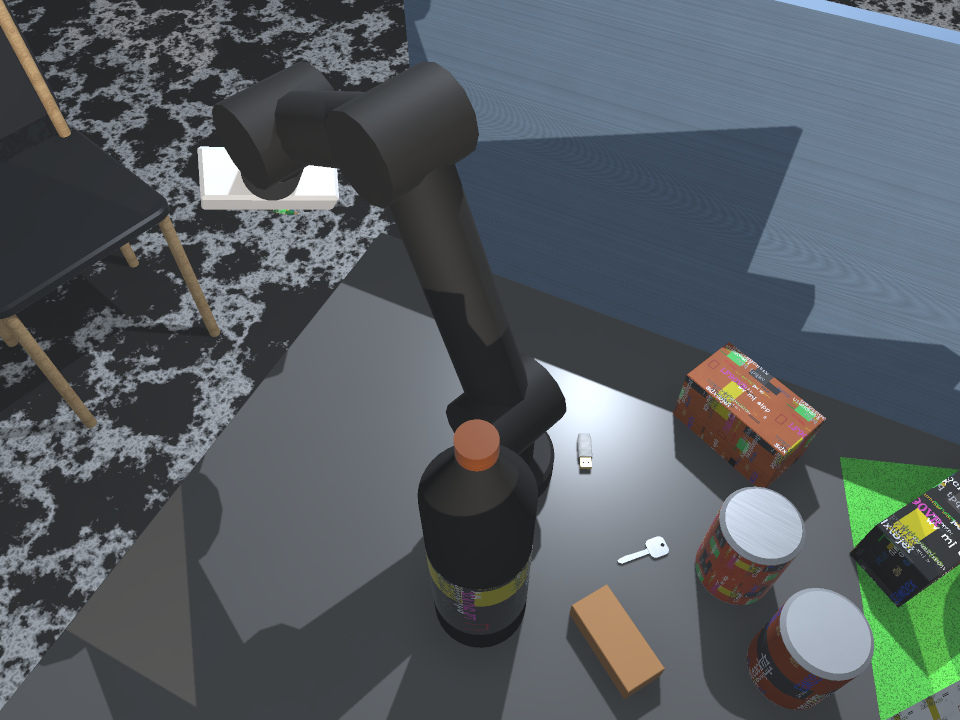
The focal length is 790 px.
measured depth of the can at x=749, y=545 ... 683 mm.
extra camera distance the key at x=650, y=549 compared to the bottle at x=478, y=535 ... 246 mm.
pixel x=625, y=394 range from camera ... 906 mm.
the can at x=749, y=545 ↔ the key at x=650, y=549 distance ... 130 mm.
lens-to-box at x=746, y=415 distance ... 797 mm.
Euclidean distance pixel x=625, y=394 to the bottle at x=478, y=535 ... 404 mm.
